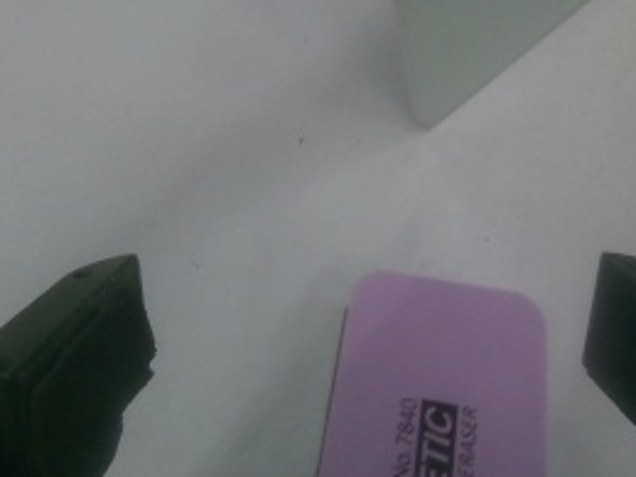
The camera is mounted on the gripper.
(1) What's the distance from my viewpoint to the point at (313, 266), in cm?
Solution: 17.7
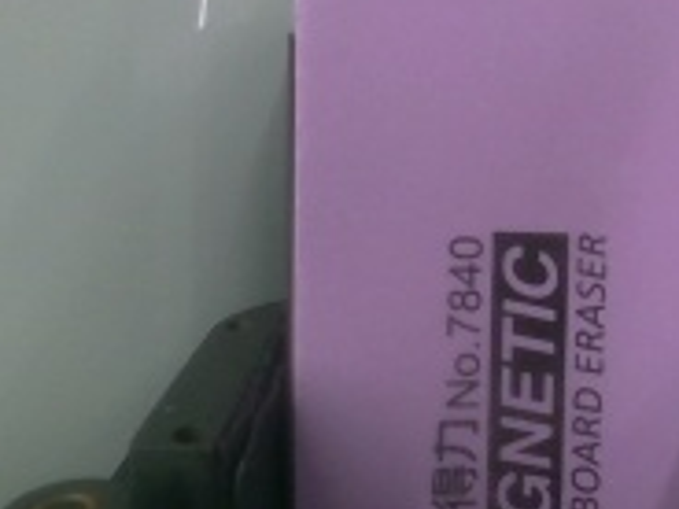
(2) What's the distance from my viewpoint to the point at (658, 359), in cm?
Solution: 7.8
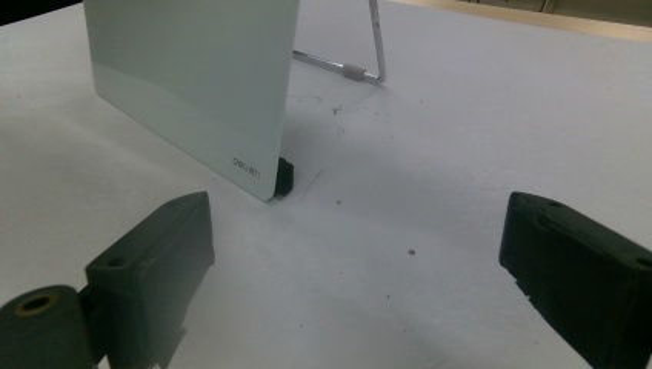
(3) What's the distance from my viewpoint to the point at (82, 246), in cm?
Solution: 16.8
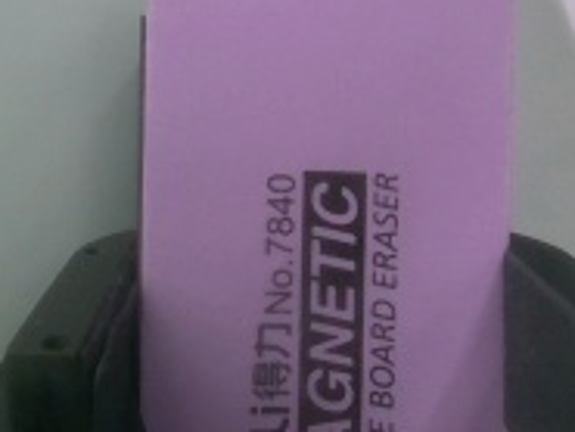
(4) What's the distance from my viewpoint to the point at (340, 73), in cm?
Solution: 8.3
